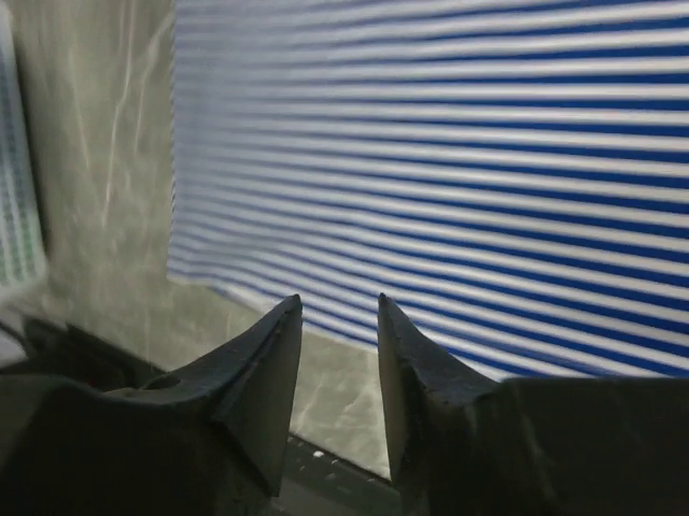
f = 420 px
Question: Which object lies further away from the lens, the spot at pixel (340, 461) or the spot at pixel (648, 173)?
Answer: The spot at pixel (340, 461).

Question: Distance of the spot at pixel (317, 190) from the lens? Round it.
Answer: 26 centimeters.

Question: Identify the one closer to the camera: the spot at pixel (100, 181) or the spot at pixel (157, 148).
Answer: The spot at pixel (157, 148).

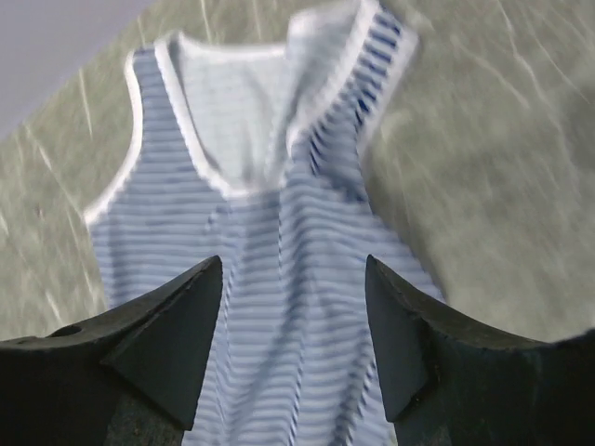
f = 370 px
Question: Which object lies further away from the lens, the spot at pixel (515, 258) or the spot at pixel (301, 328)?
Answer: The spot at pixel (301, 328).

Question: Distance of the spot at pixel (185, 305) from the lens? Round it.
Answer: 10 centimeters.

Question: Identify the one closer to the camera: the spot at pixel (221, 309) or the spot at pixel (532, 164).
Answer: The spot at pixel (532, 164).

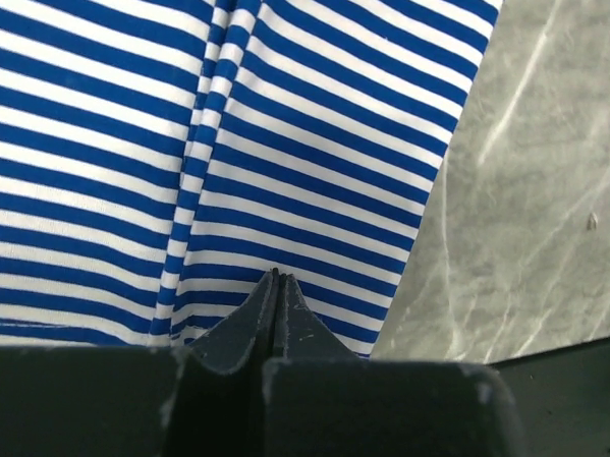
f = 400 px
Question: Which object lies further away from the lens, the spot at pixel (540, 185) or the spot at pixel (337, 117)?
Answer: The spot at pixel (540, 185).

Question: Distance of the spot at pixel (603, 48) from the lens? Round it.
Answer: 17 centimeters.

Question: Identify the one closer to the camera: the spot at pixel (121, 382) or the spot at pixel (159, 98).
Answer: The spot at pixel (121, 382).

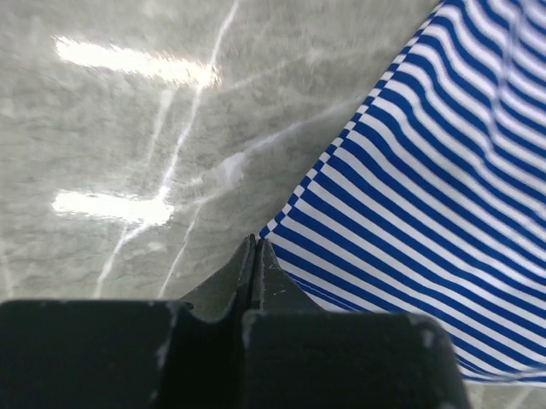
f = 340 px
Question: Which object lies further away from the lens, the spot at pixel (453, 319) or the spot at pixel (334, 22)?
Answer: The spot at pixel (453, 319).

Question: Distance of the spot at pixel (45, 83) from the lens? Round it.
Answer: 15 centimeters.

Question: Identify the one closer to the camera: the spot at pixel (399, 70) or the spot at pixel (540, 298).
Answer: The spot at pixel (399, 70).

